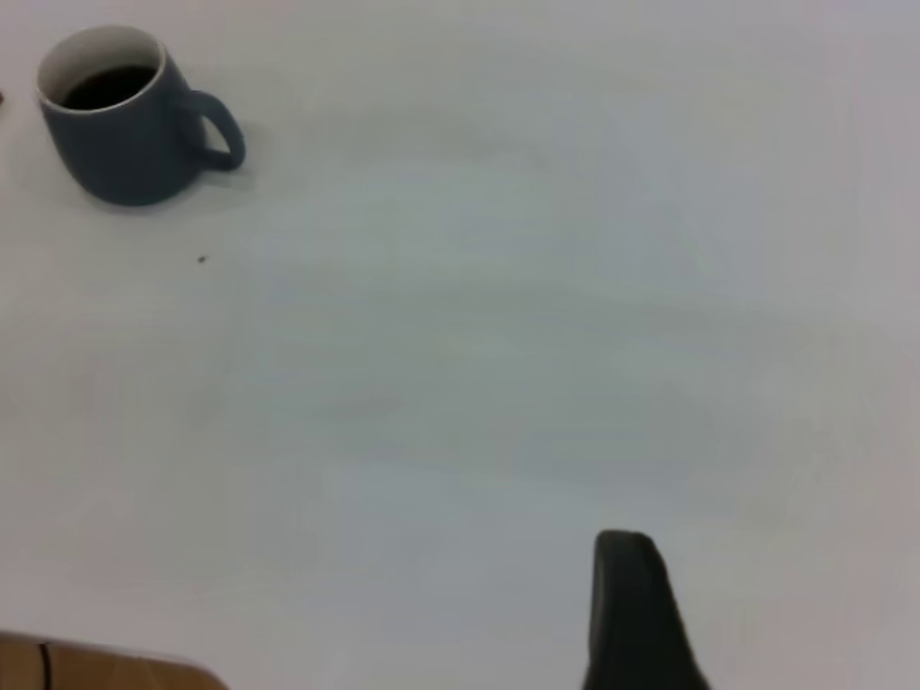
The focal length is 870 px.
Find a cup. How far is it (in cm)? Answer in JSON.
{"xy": [124, 145], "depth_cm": 53.8}
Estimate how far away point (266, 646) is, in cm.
44.7
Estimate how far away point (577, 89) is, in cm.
63.3
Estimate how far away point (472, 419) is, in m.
0.51
